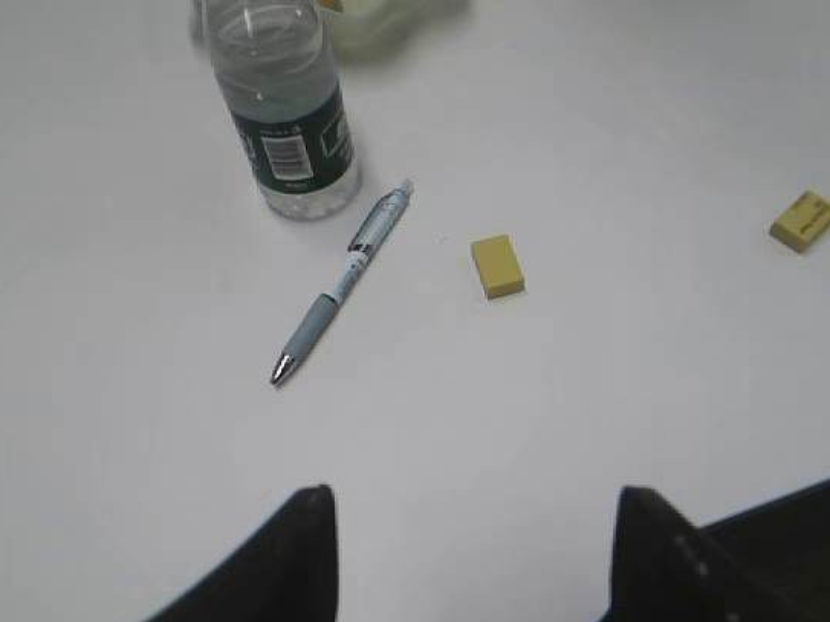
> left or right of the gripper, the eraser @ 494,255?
Right.
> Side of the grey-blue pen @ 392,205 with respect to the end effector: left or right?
Left.
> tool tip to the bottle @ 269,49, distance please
12 inches.
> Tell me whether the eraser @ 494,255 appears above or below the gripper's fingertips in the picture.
Above.
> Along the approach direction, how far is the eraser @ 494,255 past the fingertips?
12 inches.
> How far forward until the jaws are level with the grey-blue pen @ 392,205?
13 inches.
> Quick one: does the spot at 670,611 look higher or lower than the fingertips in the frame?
Lower.
